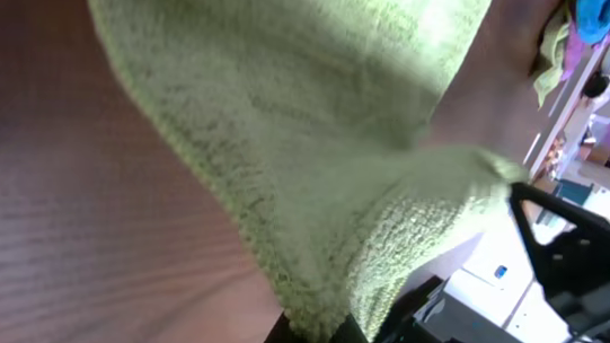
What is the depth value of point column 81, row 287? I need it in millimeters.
approx. 151 mm

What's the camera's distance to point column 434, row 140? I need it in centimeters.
approx. 38.6 cm

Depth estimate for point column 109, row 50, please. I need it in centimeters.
approx. 12.1 cm

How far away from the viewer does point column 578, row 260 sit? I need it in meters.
approx. 0.262 m

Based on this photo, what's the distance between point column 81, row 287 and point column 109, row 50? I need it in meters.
approx. 0.097 m

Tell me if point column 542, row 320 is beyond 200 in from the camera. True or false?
false

